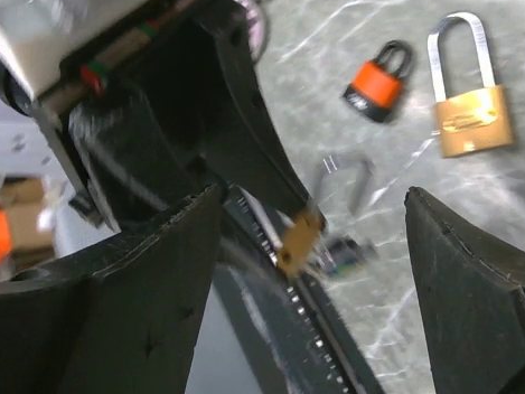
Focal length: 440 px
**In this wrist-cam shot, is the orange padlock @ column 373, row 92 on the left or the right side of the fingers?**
right

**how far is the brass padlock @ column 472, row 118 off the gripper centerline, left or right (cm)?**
11.3 right

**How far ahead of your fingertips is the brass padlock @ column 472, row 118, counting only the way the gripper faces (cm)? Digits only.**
14.5

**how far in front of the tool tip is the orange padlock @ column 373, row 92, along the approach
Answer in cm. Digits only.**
20.1

